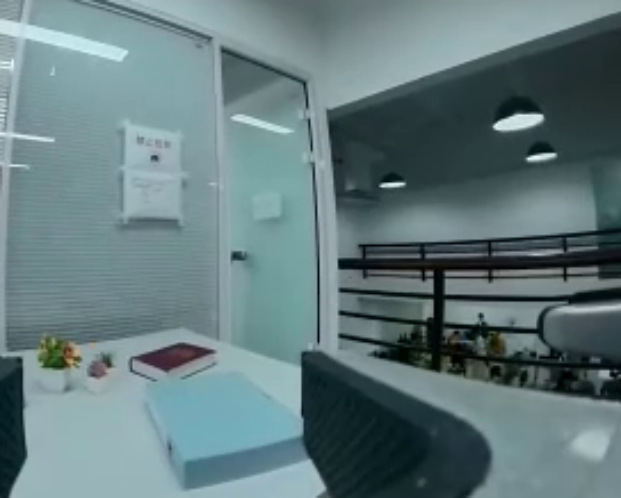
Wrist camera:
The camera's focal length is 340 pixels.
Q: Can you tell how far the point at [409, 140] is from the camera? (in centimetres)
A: 616.3 centimetres.
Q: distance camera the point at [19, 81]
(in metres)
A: Close to 0.911 metres.
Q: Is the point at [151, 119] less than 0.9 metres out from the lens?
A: no
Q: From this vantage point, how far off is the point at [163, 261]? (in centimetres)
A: The point at [163, 261] sits about 151.8 centimetres away.
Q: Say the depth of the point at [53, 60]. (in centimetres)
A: Estimated at 102.1 centimetres.
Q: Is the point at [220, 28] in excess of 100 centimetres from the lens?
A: yes
